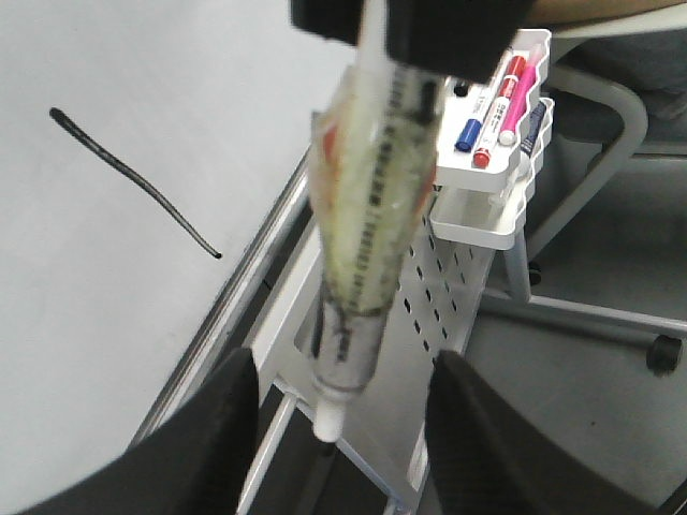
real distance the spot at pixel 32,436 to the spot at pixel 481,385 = 17.4 centimetres
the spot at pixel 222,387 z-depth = 9.1 centimetres
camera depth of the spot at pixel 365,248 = 9.4 centimetres
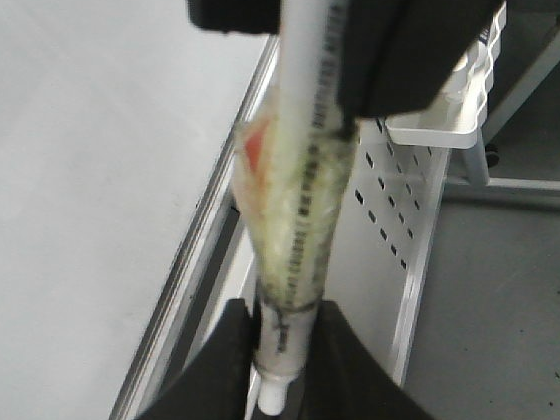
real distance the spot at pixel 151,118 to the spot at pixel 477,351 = 90.7 centimetres
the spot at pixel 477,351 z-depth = 94.8 centimetres
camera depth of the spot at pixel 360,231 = 45.0 centimetres
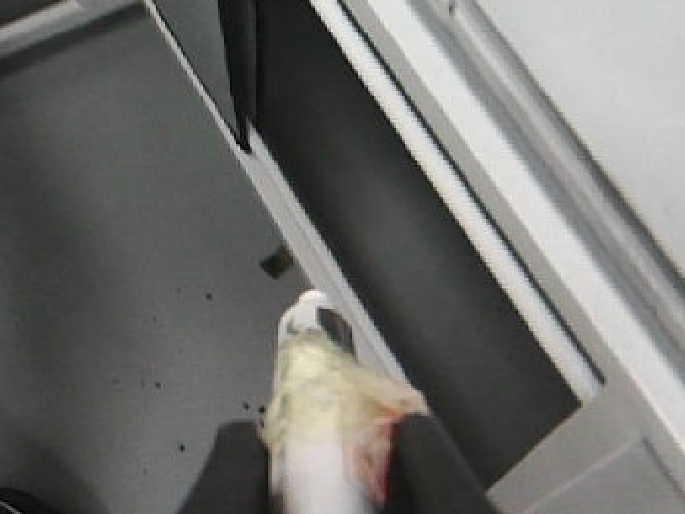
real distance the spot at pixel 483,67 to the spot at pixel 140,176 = 96.8 centimetres
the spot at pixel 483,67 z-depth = 30.1 centimetres
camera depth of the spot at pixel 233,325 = 115.0 centimetres
